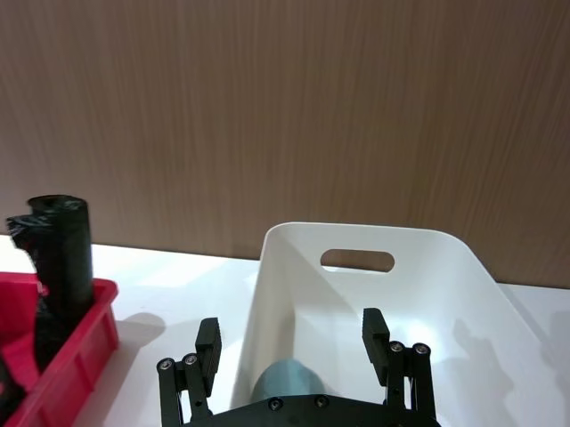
- What distance is the white box at pixel (x=356, y=294) from the camera at? If it isn't there, say "N/A".
- 39.0 cm.
- What distance separates pixel (x=305, y=157) from the camera?
- 41.2 cm.
- Q: distance between pixel (x=53, y=149) and pixel (x=444, y=402)?
- 52.7 cm.
